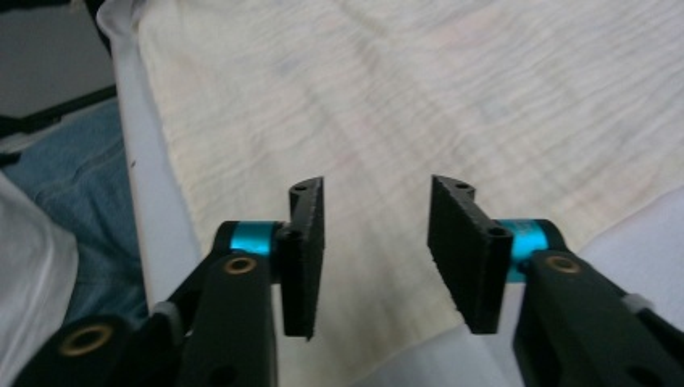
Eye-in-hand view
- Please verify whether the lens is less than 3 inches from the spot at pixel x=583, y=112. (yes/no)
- no
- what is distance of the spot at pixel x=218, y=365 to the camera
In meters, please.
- Approximately 0.047 meters.
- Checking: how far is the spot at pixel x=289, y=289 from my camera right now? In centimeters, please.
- 7.4 centimeters from the camera.
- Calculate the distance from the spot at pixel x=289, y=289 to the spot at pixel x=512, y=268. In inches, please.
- My estimate is 1.9 inches.
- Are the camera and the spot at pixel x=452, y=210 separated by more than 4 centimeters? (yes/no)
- yes
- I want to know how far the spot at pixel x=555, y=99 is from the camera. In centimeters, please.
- Somewhere near 16.7 centimeters.
